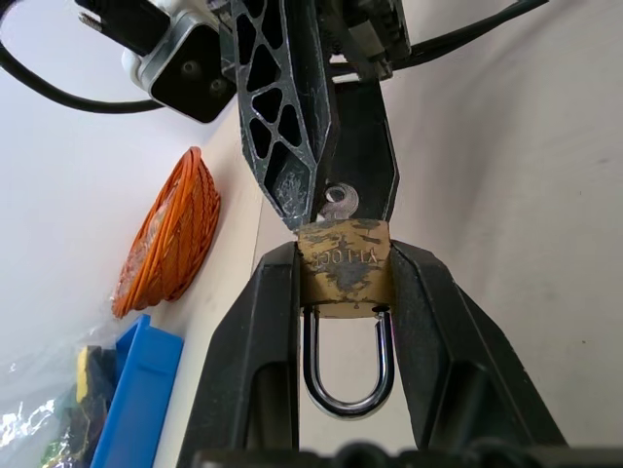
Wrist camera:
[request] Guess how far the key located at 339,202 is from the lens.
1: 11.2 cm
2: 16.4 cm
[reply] 1
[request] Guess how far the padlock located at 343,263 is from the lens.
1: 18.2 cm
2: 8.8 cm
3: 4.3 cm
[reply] 2
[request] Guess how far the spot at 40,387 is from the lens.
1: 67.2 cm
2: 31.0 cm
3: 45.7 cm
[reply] 3
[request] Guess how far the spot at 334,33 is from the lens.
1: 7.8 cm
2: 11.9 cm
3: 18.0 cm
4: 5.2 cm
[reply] 2
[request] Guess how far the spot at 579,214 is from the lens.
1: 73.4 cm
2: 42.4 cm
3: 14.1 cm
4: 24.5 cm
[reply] 3
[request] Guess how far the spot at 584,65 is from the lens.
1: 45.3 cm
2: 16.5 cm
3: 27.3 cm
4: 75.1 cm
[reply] 2
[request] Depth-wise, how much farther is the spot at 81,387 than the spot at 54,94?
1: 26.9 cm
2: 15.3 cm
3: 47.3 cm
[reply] 1
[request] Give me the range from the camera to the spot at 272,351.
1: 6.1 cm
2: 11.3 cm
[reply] 1
